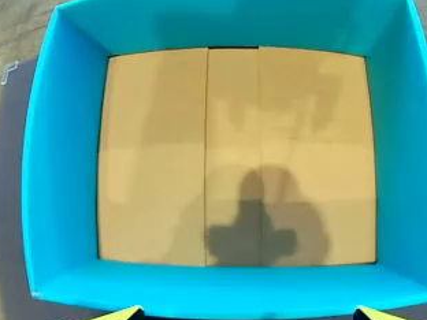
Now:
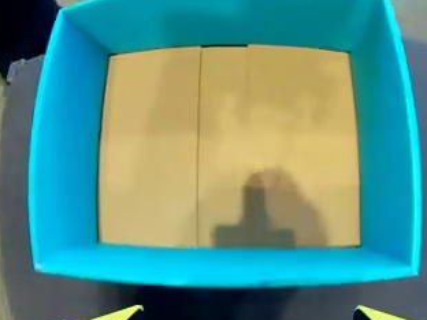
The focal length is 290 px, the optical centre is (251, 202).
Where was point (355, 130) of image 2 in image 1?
[370, 140]
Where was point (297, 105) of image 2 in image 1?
[310, 113]
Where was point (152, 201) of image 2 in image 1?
[155, 215]
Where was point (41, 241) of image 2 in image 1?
[36, 257]
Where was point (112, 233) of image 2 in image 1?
[113, 248]
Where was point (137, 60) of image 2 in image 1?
[138, 63]
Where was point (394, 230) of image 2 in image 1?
[414, 249]
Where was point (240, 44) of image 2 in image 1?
[250, 46]
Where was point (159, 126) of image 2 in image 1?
[162, 134]
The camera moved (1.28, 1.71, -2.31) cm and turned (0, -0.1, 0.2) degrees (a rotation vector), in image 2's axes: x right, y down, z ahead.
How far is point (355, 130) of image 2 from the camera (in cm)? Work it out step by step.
Match in image 1: (370, 140)
Lens distortion: too large to triangulate
Depth by eye ≈ 36.2 cm
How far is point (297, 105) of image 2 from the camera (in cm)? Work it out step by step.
Match in image 1: (310, 113)
Lens distortion: too large to triangulate
Depth by eye ≈ 36.2 cm
